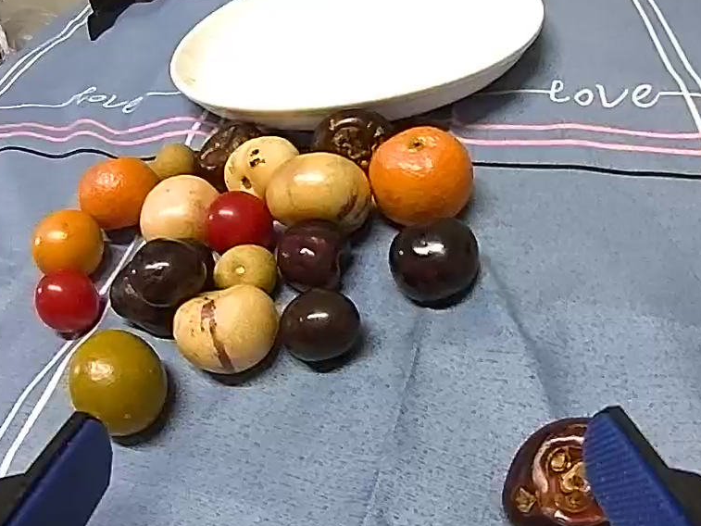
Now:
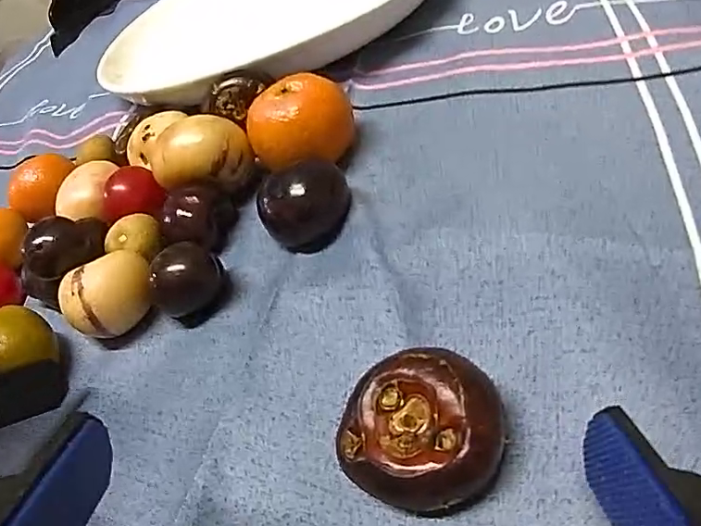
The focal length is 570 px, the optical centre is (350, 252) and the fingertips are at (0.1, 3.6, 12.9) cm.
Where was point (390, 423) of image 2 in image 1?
[560, 482]
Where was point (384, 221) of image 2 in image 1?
[509, 287]
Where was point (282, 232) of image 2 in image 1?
[416, 287]
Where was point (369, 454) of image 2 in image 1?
[543, 509]
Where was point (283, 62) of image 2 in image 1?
[396, 106]
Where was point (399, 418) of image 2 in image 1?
[568, 478]
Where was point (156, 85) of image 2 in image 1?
[255, 106]
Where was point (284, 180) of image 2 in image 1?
[424, 236]
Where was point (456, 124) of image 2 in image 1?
[563, 197]
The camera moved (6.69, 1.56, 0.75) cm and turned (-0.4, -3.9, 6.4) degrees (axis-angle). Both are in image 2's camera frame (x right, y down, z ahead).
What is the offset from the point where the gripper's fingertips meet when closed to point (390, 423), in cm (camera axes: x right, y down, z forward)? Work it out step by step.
In image 1: (560, 482)
Lens distortion: too large to triangulate
Estimated depth ≈ 13.3 cm
Right of the camera = (x − centre x) × depth ÷ focal length = (390 − 350) × 13.3 ÷ 570 = 0.9 cm
Down from the camera = (y − centre y) × depth ÷ focal length = (423 − 252) × 13.3 ÷ 570 = 4.0 cm
From the fingertips = (right, down, depth) − fingertips = (0.9, 4.0, 13.3) − (0.1, 3.6, 12.9) = (0.8, 0.4, 0.4) cm
Between the fingers? yes
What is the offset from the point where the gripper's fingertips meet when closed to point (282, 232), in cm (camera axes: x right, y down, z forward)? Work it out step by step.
In image 1: (416, 287)
Lens distortion: small
Without the rotation = (416, 287) rotated by (0.4, 3.9, -6.4) degrees = (459, 274)
Parallax in x = 459 − 282 = 177 px
Pixels from centre = 459 − 350 = 109 px
Depth = (focal length × move right − pixels from centre × move ahead) ÷ parallax = (570 × 6.69 − 109 × 0.75) ÷ 177 = (3813.3 − 81.75) ÷ 177 = 3731.55 ÷ 177 = 21.1 cm
Right of the camera = (x − centre x) × depth ÷ focal length = (282 − 350) × 21.1 ÷ 570 = -2.5 cm
Down from the camera = (y − centre y) × depth ÷ focal length = (232 − 252) × 21.1 ÷ 570 = -0.7 cm
From the fingertips = (right, down, depth) − fingertips = (-2.5, -0.7, 21.1) − (0.1, 3.6, 12.9) = (-2.6, -4.3, 8.2) cm
Between the fingers? no
